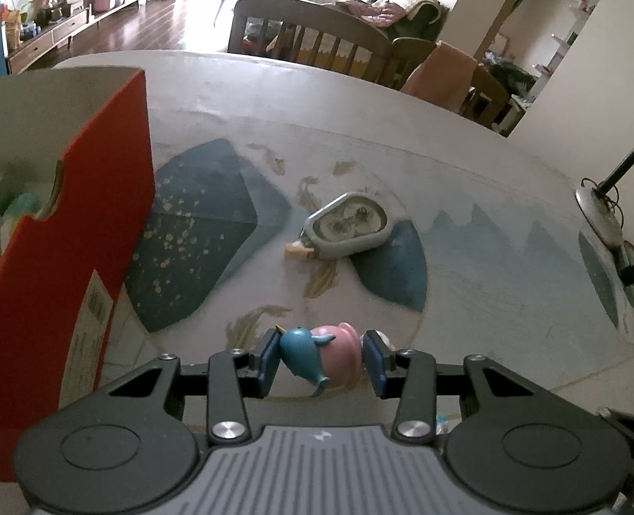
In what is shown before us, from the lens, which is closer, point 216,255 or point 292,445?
point 292,445

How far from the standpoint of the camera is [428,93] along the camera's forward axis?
864 millimetres

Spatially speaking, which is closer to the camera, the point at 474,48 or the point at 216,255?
the point at 216,255

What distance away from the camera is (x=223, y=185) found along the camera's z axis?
248mm

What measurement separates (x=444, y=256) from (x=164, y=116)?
31.2cm

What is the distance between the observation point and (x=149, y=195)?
208 millimetres

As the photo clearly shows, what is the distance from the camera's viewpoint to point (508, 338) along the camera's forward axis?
0.793 feet

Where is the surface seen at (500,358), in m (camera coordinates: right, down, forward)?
(0.157, 0.085, 0.228)

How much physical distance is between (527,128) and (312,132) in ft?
3.529

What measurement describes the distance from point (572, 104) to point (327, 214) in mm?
1094

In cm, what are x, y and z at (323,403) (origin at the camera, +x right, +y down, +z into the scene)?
(0.4, 8.7, 17.5)

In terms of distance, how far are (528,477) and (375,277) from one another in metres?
0.203

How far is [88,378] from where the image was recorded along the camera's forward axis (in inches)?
4.95

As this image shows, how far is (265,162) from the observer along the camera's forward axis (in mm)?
276

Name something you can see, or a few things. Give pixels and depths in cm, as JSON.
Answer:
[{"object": "tall red box", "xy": [72, 241], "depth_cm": 10.8}, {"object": "grey oval case", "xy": [346, 227], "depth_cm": 23.9}, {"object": "small toy", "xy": [301, 353], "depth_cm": 13.9}]

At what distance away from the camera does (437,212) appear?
1.004ft

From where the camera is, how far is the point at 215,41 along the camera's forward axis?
86.23 inches

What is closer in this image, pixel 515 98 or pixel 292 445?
pixel 292 445
